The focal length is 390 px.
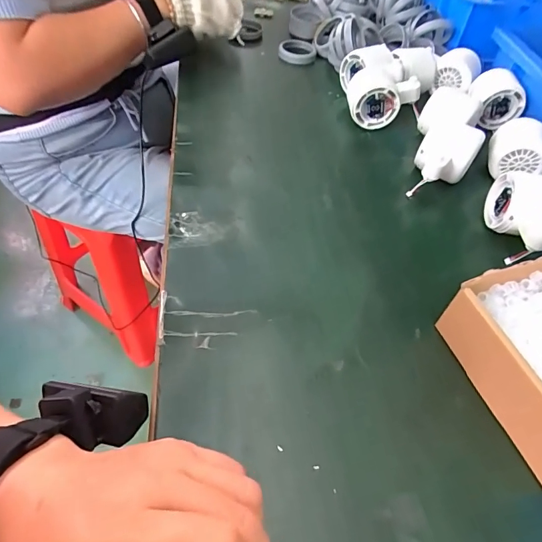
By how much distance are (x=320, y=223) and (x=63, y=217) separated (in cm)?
50.5

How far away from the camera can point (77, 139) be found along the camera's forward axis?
0.610m

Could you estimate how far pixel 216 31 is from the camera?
1.797ft

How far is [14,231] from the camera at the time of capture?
1341mm

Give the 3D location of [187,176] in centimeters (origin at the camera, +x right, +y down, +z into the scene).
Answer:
(-8.7, -9.8, 40.8)

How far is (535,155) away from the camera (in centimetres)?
40.7

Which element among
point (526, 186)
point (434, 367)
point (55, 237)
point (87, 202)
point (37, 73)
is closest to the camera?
point (434, 367)

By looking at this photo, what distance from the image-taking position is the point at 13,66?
1.389ft

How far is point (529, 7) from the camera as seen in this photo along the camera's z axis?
534 mm

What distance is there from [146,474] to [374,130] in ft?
1.518

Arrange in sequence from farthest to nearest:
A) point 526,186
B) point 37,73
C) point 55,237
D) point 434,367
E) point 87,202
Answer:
point 55,237 → point 87,202 → point 37,73 → point 526,186 → point 434,367

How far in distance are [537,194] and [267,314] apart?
26.9 centimetres

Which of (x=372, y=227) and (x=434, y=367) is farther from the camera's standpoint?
(x=372, y=227)

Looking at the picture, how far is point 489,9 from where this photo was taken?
1.748ft

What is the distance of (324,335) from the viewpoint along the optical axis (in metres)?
0.306

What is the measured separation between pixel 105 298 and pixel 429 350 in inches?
31.62

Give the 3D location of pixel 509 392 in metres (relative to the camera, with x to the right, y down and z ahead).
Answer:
(0.161, 0.082, 0.265)

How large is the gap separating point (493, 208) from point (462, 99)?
0.463 ft

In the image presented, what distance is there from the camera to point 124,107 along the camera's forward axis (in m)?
0.626

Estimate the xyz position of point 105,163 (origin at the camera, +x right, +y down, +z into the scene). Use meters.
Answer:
(-0.266, -0.173, 0.634)

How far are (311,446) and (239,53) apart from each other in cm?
57.9

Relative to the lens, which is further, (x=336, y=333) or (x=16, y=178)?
(x=16, y=178)

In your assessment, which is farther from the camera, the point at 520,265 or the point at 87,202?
the point at 87,202
